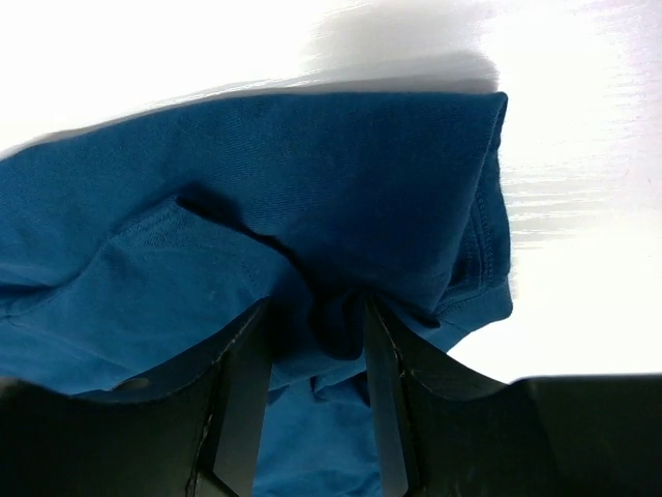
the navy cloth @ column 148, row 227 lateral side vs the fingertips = left
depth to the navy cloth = 137 millimeters
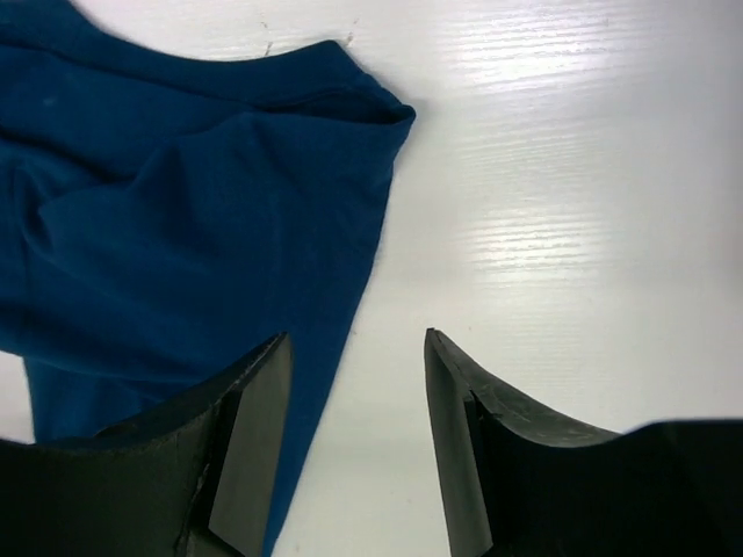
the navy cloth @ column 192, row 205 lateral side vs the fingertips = left
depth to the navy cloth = 250 millimeters
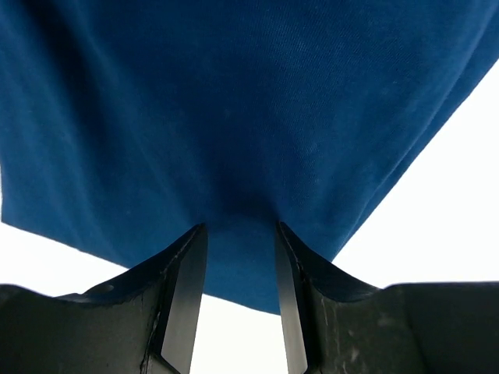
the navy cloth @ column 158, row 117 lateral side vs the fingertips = left
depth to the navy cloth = 133 millimeters
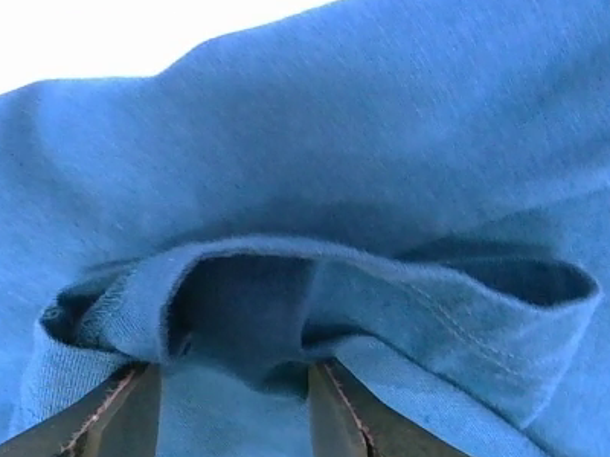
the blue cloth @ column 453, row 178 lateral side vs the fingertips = right
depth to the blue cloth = 125 millimeters
